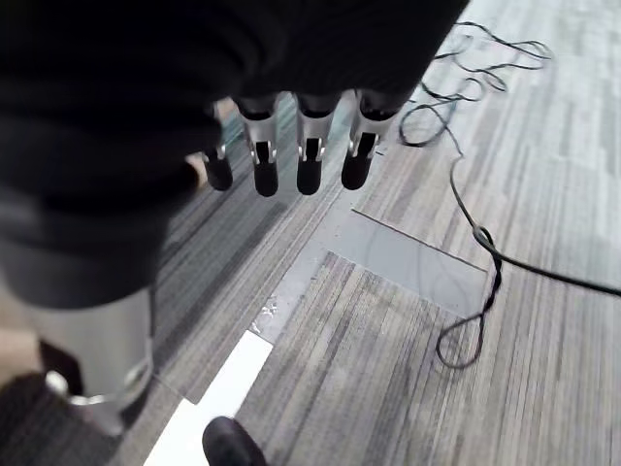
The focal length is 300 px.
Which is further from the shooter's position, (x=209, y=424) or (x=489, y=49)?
(x=489, y=49)

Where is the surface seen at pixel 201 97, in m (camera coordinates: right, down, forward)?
(-0.022, -0.033, 0.066)

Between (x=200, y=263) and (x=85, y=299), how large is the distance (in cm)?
52.3

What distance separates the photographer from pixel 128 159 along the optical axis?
63 millimetres

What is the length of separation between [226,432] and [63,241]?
0.462 meters

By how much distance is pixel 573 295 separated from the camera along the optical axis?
1.892ft

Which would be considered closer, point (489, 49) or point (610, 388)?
point (610, 388)

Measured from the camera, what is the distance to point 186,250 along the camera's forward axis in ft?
1.936

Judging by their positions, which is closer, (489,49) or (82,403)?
(82,403)

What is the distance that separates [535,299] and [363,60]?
2.185 ft

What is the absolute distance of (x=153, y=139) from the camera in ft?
0.211

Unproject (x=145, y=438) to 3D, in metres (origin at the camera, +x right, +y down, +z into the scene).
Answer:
(-0.235, 0.278, 0.451)

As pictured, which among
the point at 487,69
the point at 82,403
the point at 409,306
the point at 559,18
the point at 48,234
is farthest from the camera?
the point at 559,18

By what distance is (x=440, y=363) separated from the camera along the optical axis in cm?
51.0

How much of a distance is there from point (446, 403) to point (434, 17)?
0.542 m

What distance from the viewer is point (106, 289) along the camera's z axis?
76 mm

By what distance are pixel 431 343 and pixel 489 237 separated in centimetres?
27.8

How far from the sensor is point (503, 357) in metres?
0.519

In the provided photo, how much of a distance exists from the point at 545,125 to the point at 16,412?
127.3cm

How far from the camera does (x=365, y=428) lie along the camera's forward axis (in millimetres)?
461

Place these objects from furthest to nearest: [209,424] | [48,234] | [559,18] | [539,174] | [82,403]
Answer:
[559,18] → [539,174] → [209,424] → [82,403] → [48,234]

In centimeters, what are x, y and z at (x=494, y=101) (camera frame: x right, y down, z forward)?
(53.4, -41.7, 85.3)

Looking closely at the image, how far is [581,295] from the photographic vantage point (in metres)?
0.577
